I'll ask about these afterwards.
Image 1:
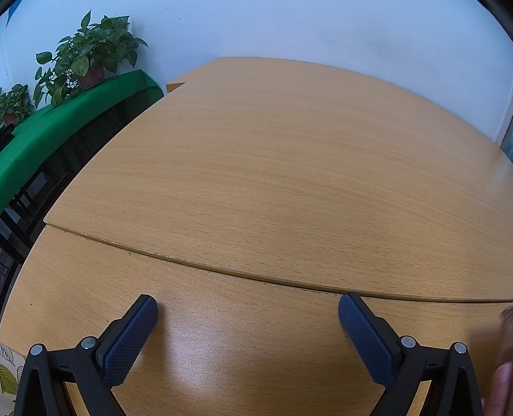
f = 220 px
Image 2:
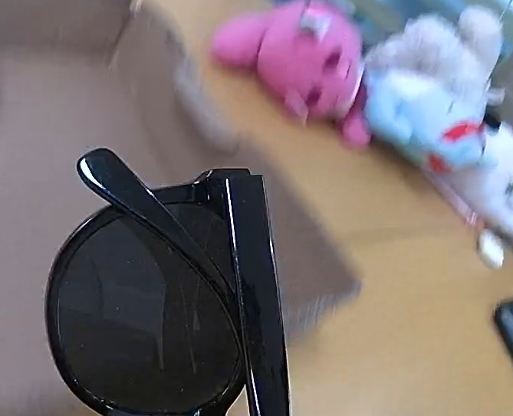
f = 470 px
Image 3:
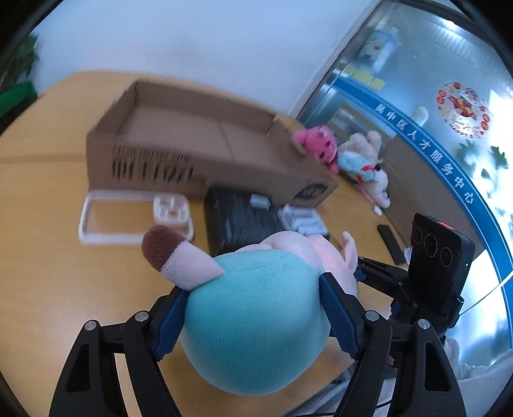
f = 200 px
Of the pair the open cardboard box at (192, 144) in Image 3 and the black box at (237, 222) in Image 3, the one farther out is the open cardboard box.
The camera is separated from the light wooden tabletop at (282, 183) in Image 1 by 7 inches.
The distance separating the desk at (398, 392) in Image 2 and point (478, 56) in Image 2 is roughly 22 inches.
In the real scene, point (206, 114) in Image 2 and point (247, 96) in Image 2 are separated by 10 inches, point to point.
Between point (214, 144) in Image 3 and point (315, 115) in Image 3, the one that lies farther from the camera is point (315, 115) in Image 3.
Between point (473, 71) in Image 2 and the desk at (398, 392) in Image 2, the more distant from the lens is point (473, 71) in Image 2.
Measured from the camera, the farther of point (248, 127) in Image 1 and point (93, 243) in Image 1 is point (248, 127) in Image 1.
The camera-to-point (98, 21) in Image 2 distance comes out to 16 inches.
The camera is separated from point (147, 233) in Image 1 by 6 inches.
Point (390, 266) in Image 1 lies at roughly 5 inches from the camera.
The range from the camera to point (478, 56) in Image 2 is 26 inches.
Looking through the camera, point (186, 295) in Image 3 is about 4 inches away.
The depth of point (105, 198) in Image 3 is 8 inches.
